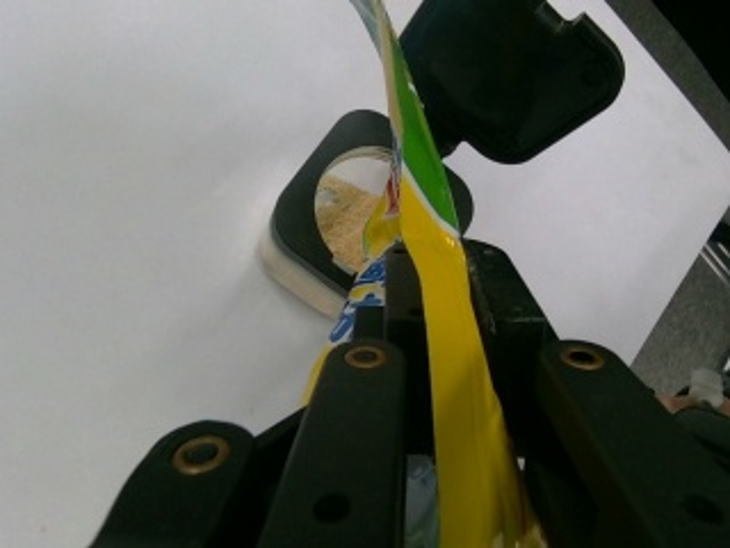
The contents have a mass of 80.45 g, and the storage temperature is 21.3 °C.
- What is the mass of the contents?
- The mass of the contents is 80.45 g.
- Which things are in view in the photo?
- A gripper, a colourful packet, an open container and a white table
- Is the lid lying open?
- Yes, it is open.
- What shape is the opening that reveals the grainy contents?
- Round
- What's the depth to pixel <28, 179>? Answer in a sentence.
- From the lens, pixel <28, 179> is about 0.246 m away.
- Roughly how far is pixel <528, 138> from the point located at <302, 229> in the actual scene? Answer in a sentence.
- distance from pixel <528, 138> to the point located at <302, 229> is roughly 0.098 m
- The point located at <302, 229> — depth? Answer in a sentence.
- The point located at <302, 229> lies at roughly 0.199 m from the camera.
